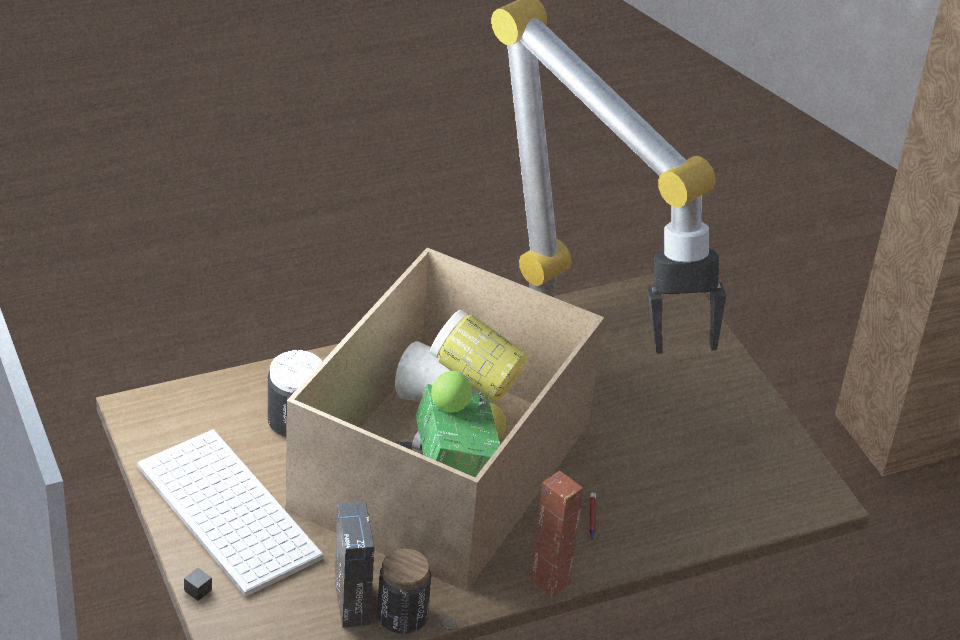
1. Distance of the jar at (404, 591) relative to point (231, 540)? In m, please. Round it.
Between point (231, 540) and the jar at (404, 591), the distance is 0.3 meters.
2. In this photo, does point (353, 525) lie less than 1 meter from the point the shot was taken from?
no
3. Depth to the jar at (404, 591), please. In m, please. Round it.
Seen from the camera, the jar at (404, 591) lies at a depth of 2.7 meters.
